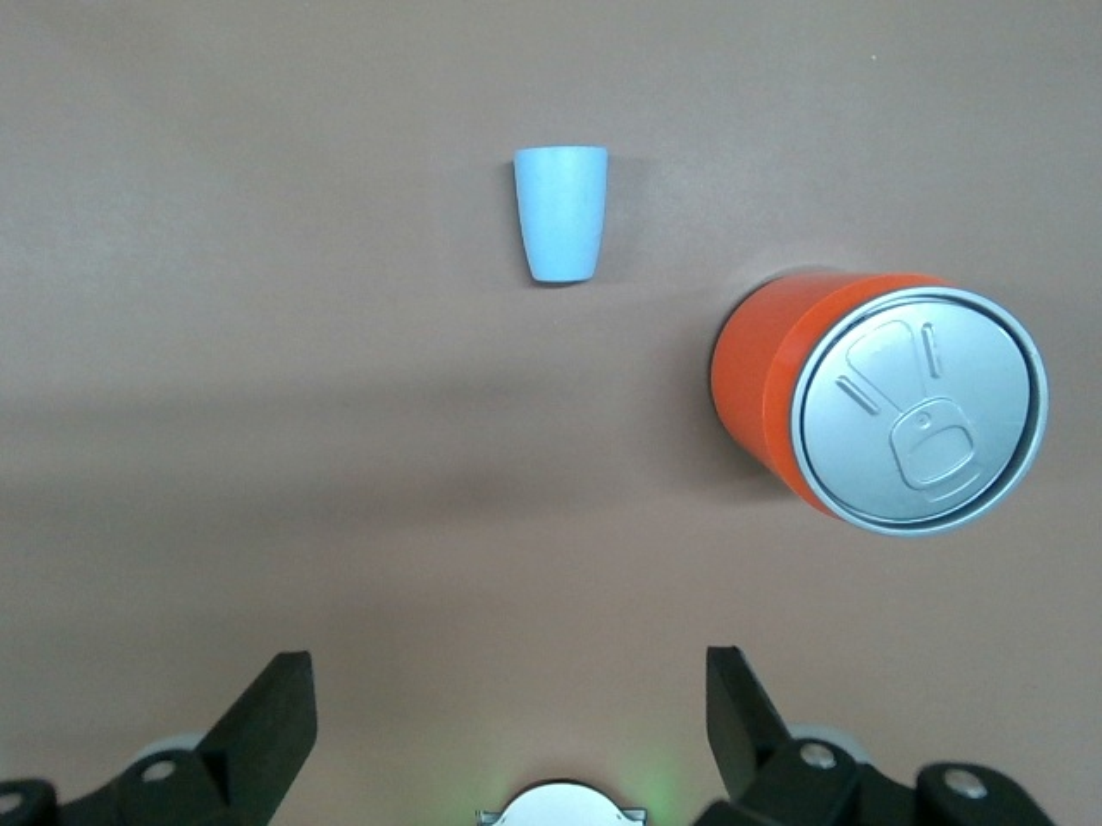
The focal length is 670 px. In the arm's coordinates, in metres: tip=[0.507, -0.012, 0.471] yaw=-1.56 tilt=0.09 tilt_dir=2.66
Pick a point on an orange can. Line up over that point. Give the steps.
Orange can: at (889, 391)
Going straight down, the gripper lands at: (560, 380)
Error right in the image ≈ 0.216 m
Error up in the image ≈ 0.021 m
Image right, in the arm's axes = (cos(yaw), sin(yaw)) = (cos(-1.56), sin(-1.56)) = (0.011, -1.000)
Image up, in the arm's axes = (-sin(yaw), cos(yaw)) = (1.000, 0.011)
Move = error right × image right + error up × image up = 0.216 × (0.011, -1.000) + 0.021 × (1.000, 0.011) = (0.023, -0.216) m
Goal = tip + move = (0.507, -0.012) + (0.023, -0.216) = (0.530, -0.228) m
Distance to move = √(0.023² + (-0.216)²) = 0.217 m
Lined up before moving (within 0.02 m)? 0.217 ≥ 0.02, so no
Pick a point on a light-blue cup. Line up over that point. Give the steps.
Light-blue cup: at (560, 179)
Going straight down, the gripper lands at: (560, 380)
Error right in the image ≈ 0.003 m
Error up in the image ≈ 0.171 m
Image right, in the arm's axes = (cos(yaw), sin(yaw)) = (cos(-1.56), sin(-1.56)) = (0.011, -1.000)
Image up, in the arm's axes = (-sin(yaw), cos(yaw)) = (1.000, 0.011)
Move = error right × image right + error up × image up = 0.003 × (0.011, -1.000) + 0.171 × (1.000, 0.011) = (0.171, -0.001) m
Goal = tip + move = (0.507, -0.012) + (0.171, -0.001) = (0.678, -0.013) m
Distance to move = √(0.171² + (-0.001)²) = 0.171 m
Lined up before moving (within 0.02 m)? 0.171 ≥ 0.02, so no
